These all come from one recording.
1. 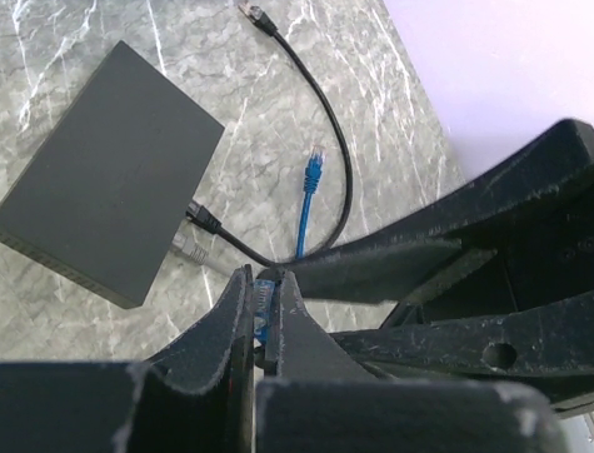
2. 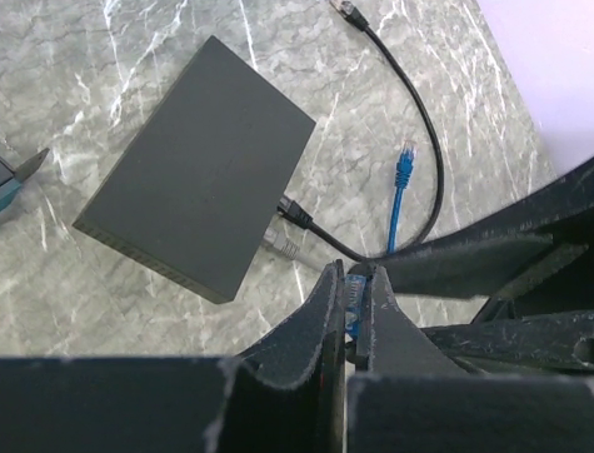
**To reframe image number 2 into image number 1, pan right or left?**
Right.

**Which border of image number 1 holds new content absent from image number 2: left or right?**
Right.

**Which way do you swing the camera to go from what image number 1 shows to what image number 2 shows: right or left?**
Left.

